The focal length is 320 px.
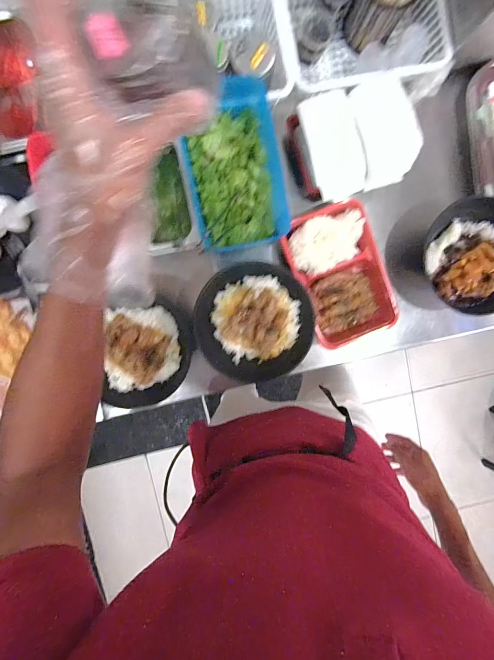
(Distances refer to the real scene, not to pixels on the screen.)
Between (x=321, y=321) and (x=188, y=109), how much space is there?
402mm

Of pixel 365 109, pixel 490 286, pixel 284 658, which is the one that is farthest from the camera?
pixel 490 286

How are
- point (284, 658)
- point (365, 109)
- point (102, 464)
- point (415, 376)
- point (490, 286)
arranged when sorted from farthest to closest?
point (415, 376) → point (102, 464) → point (490, 286) → point (365, 109) → point (284, 658)

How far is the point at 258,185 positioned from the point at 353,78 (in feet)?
0.682

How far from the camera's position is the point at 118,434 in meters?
1.355

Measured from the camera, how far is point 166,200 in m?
0.503

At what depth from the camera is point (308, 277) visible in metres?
0.503

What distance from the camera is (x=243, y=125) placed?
467mm

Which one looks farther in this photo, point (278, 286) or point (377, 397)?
point (377, 397)

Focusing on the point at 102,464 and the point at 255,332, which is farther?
the point at 102,464

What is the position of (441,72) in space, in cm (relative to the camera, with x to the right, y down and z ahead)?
(29.7, -39.3, 46.5)

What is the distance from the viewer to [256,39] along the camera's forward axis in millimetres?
512

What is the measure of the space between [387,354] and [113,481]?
1.319m

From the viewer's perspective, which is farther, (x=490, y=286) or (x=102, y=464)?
(x=102, y=464)

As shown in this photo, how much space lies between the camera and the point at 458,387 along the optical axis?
4.739 ft

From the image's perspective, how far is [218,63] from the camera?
16.15 inches

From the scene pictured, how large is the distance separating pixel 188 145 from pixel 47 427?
0.403 m

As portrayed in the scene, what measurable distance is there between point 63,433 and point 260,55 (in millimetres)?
522

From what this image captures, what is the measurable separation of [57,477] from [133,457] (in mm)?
1219

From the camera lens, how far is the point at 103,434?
4.351 ft

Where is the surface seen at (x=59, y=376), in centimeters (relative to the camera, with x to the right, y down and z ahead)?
(-15.5, 3.8, 26.8)

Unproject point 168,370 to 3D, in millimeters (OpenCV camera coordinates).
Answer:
(-123, 63, 505)

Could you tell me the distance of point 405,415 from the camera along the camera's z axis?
1431 millimetres
